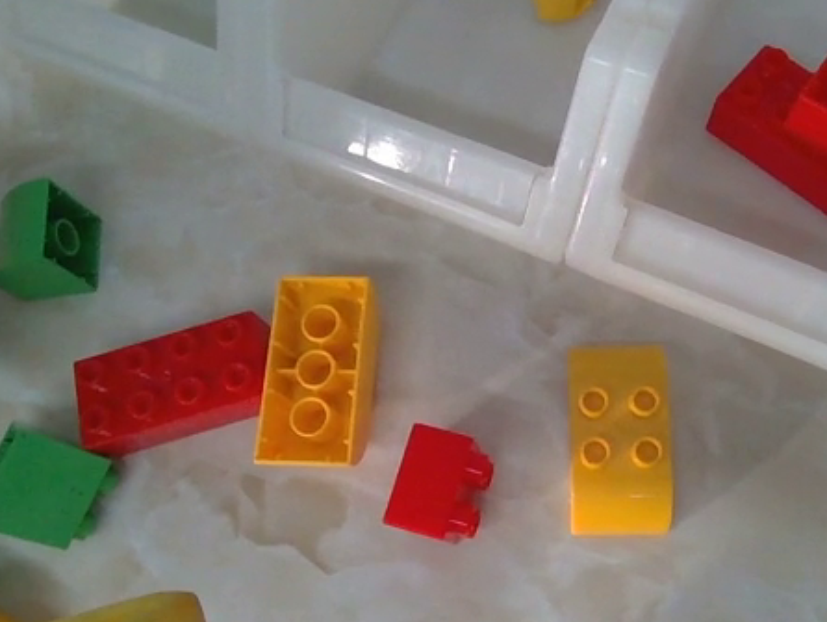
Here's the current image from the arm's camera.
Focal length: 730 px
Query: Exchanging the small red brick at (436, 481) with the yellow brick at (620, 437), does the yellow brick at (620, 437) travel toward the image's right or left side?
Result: left
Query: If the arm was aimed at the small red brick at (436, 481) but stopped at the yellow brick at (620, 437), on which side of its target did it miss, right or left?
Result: right
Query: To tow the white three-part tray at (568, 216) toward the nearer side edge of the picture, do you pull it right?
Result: yes
